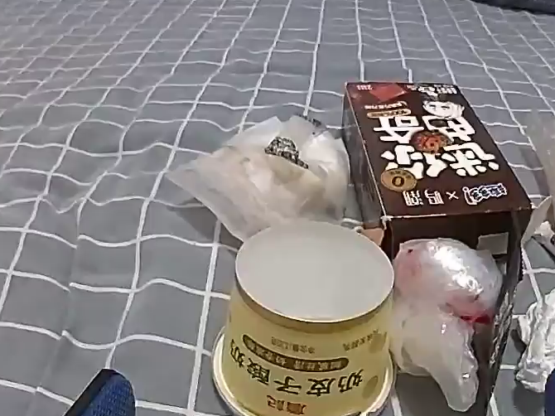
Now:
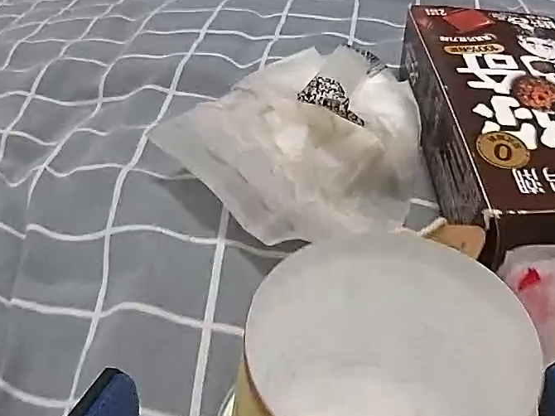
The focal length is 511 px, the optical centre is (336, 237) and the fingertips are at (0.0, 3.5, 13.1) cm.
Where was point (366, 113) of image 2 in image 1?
[311, 161]
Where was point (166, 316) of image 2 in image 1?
[181, 288]
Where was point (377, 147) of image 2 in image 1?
[319, 184]
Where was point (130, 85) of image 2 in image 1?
[144, 142]
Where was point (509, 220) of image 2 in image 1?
[398, 222]
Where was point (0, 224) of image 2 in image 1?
[55, 236]
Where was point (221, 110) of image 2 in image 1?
[214, 160]
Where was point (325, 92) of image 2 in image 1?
[282, 147]
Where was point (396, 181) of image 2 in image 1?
[333, 207]
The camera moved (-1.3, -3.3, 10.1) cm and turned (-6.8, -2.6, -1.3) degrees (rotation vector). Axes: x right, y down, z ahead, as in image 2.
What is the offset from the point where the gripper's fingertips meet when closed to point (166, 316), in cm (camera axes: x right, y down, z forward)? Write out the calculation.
Same point in image 1: (181, 288)
Lens distortion: small
With the camera's turn undone = (181, 288) rotated by (6.8, 2.6, 1.3) degrees = (206, 224)
Disparity in y = 224 − 316 = -92 px
Pixels from centre = 224 − 237 = -13 px
Depth = (focal length × move down − pixels from centre × move ahead) ÷ disparity = (511 × (-3.3) − (-13) × 10.1) ÷ (-92) = (-1686.3 − (-131.3)) ÷ (-92) = -1555 ÷ (-92) = 16.9 cm
Right of the camera ≈ -5.9 cm
Down from the camera ≈ 2.8 cm
Offset = (right, down, depth) − fingertips = (-5.9, 2.8, 16.9) − (0.0, 3.5, 13.1) = (-5.9, -0.7, 3.8) cm
If I closed now, would that point be between the fingertips? no
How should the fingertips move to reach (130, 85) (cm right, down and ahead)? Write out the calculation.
Same point in image 1: (144, 142)
Lens distortion: noticeable, but triangulation still works here
With the camera's turn undone = (144, 142) rotated by (6.8, 2.6, 1.3) degrees = (168, 75)
Disparity in x = 168 − 130 = 38 px
Pixels from centre = 168 − 336 = -168 px
Depth = (focal length × move right − pixels from centre × move ahead) ÷ disparity = (511 × (-1.3) − (-168) × 10.1) ÷ 38 = (-664.3 − (-1696.8)) ÷ 38 = 1032.5 ÷ 38 = 27.2 cm
Right of the camera ≈ -12.0 cm
Down from the camera ≈ -8.8 cm
Offset = (right, down, depth) − fingertips = (-12.0, -8.8, 27.2) − (0.0, 3.5, 13.1) = (-12.0, -12.3, 14.1) cm
If I closed now, would that point be between the fingertips? no
